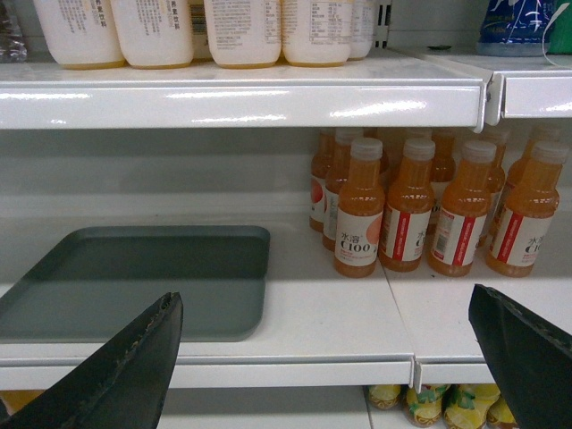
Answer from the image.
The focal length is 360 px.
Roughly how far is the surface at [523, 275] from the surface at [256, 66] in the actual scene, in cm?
48.0 centimetres.

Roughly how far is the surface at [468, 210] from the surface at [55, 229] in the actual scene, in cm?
68.6 centimetres.

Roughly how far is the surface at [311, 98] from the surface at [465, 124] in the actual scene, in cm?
11.4 centimetres.

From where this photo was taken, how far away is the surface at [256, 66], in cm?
31.3 centimetres.

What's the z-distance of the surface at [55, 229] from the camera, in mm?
647 millimetres.

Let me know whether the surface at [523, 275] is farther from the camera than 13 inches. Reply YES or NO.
YES.

